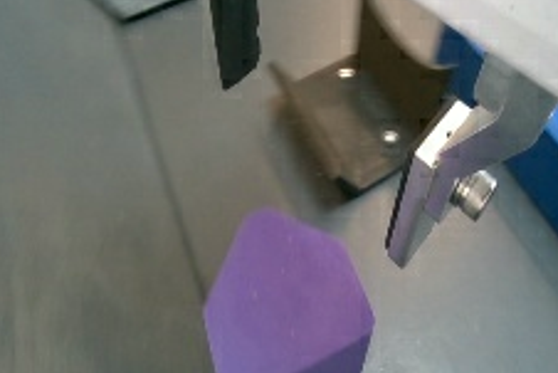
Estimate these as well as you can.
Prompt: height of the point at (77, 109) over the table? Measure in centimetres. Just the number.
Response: 5.3

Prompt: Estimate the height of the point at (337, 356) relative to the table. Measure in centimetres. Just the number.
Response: 14.7

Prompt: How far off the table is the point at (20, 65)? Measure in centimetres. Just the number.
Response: 7.8

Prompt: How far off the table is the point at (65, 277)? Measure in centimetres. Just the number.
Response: 7.4

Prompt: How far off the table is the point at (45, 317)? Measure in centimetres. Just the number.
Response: 8.3

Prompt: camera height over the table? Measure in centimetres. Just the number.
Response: 26.8

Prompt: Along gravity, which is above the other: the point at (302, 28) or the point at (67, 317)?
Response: point at (67, 317)

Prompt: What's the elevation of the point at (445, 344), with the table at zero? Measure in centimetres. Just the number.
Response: 0.0

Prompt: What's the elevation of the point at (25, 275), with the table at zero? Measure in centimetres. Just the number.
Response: 8.8

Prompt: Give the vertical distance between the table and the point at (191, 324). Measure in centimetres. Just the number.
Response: 2.2

